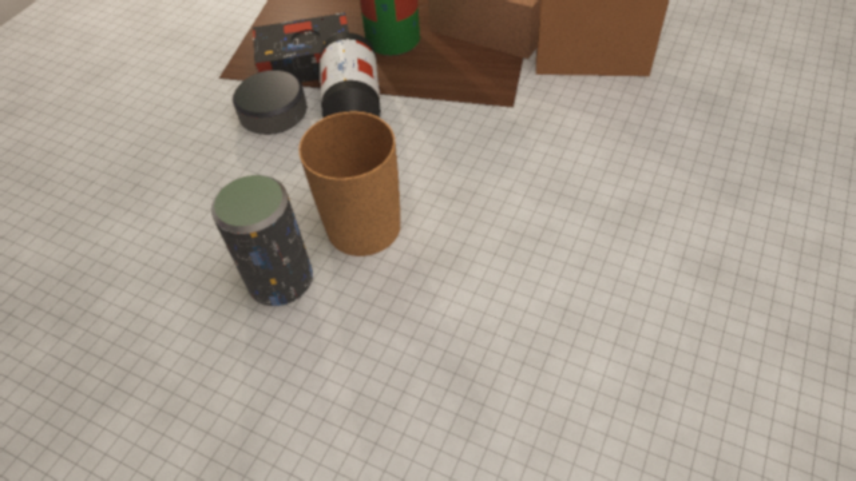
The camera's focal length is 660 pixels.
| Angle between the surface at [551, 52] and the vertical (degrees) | 0 |
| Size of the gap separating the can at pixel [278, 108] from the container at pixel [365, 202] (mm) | 140 |
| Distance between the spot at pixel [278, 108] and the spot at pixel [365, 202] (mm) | 233 |
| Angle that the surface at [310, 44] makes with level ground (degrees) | 6 |
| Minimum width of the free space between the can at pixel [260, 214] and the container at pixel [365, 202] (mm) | 26 |
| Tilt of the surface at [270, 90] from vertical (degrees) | 90 |
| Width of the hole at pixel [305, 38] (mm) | 37 |
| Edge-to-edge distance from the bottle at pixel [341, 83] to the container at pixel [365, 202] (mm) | 54 |
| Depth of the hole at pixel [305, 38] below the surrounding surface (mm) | 3 |
